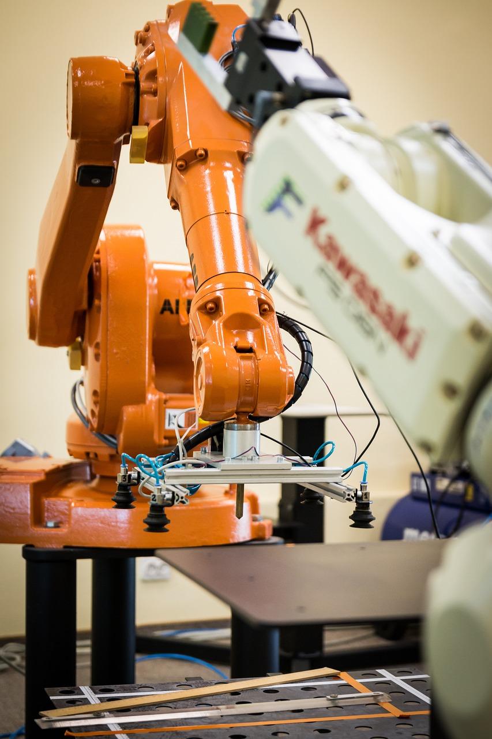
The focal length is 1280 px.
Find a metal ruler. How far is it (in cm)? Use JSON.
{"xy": [216, 710], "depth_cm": 181.8}
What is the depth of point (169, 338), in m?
2.299
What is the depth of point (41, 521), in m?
2.210
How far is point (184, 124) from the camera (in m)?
1.727
